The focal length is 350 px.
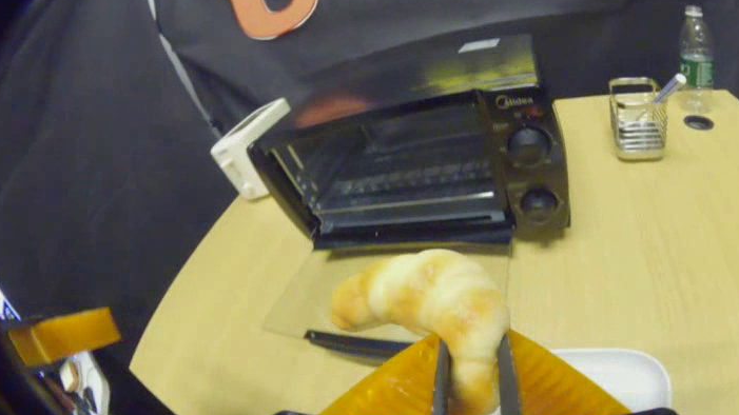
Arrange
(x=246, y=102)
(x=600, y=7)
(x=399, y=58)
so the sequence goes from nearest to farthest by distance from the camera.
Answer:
(x=600, y=7)
(x=399, y=58)
(x=246, y=102)

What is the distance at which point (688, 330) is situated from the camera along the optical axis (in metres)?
0.178

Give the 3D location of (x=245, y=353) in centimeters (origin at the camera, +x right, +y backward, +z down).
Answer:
(-19.1, -41.2, 22.4)

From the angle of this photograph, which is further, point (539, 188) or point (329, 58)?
point (329, 58)

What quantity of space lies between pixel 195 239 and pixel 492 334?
112.9 cm

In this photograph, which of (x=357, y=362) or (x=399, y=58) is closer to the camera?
(x=357, y=362)

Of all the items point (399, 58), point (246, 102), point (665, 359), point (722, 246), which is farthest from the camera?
point (246, 102)

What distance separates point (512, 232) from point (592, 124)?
12.95 inches

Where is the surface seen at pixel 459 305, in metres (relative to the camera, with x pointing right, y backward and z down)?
(0.035, -0.132, 0.047)

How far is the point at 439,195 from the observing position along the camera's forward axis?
0.384m

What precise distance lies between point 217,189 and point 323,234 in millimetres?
660

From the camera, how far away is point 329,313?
402 millimetres

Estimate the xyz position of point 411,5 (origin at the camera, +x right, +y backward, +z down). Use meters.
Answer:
(0.059, -0.652, -0.529)

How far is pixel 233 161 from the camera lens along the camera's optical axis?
2.311 ft

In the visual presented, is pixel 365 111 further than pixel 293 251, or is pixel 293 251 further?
pixel 293 251

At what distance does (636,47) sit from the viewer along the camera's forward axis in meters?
0.483

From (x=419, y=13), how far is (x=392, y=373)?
798 mm

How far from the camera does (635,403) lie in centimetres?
15.9

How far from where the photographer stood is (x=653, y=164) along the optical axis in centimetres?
34.3

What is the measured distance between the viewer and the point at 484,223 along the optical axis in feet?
1.198

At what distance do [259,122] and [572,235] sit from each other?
2.214 ft

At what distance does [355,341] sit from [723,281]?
37.6 cm

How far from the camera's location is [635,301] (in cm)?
23.3
